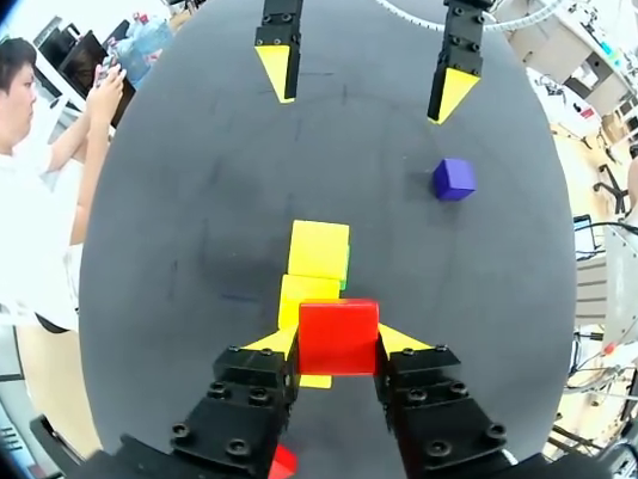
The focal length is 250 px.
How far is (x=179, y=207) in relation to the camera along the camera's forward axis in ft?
0.781

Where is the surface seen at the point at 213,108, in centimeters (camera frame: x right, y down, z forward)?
(-13.4, -16.1, 26.2)

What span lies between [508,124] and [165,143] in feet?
1.488

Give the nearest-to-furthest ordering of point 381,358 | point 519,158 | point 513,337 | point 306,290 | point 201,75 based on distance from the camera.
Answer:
point 381,358, point 306,290, point 513,337, point 519,158, point 201,75

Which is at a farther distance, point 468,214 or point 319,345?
point 468,214

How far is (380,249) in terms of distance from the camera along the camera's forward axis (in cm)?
22.2

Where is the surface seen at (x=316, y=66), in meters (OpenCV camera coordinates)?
(-0.008, -0.223, 0.269)

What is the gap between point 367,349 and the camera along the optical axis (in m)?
0.091

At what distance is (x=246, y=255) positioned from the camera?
0.742 feet

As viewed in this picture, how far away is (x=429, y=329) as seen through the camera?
206mm

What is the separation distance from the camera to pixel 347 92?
0.846 feet

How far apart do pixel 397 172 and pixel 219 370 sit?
22.8cm

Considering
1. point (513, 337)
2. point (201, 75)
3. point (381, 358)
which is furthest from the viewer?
point (201, 75)

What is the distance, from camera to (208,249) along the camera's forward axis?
0.750 feet

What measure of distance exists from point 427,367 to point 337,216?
0.175 meters

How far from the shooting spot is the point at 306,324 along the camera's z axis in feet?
0.309

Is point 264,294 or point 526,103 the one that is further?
point 526,103

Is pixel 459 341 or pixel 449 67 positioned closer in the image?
pixel 449 67

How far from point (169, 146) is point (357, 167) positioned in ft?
0.749

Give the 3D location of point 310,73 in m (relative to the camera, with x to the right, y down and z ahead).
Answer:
(-0.015, -0.208, 0.267)

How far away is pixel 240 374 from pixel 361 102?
11.09 inches

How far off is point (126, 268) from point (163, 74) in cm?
30.7

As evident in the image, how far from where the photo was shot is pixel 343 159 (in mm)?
241
